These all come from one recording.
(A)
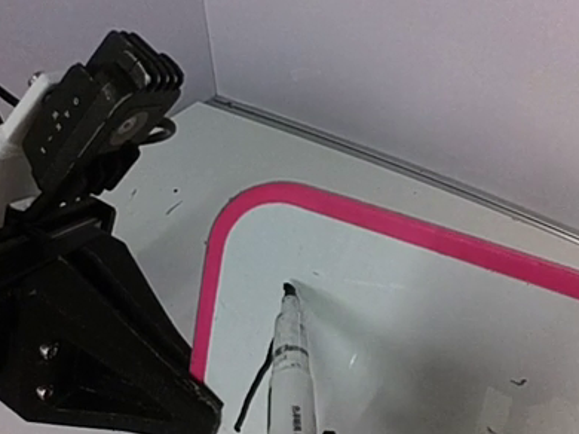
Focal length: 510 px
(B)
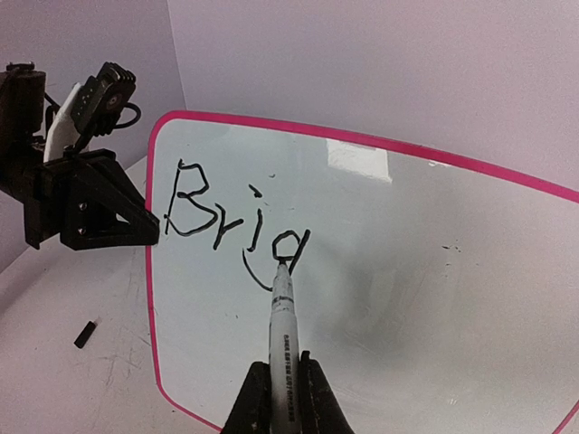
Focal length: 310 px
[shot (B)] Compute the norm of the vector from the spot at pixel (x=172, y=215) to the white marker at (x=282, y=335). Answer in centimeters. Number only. 14
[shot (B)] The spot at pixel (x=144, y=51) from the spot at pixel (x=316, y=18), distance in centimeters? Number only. 42
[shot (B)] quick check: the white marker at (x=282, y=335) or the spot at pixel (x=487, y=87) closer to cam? white marker at (x=282, y=335)
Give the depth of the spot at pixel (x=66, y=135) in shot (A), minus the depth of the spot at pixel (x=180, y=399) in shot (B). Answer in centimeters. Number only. -12
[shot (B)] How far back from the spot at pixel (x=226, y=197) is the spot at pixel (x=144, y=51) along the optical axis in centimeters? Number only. 44
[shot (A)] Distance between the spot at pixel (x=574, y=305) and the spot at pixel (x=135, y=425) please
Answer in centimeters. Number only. 15
